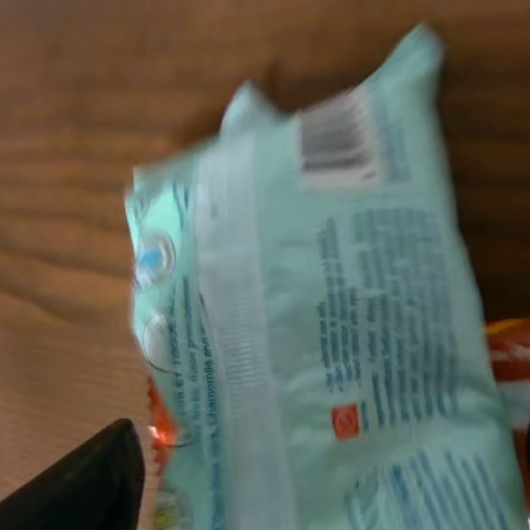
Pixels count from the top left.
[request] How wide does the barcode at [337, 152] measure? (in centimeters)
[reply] 1.4 cm
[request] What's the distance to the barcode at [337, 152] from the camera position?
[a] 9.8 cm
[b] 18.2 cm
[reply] [a] 9.8 cm
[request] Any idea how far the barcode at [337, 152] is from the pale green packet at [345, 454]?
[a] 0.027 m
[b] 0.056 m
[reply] [b] 0.056 m
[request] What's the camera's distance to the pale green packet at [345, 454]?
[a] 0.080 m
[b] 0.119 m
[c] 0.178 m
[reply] [a] 0.080 m
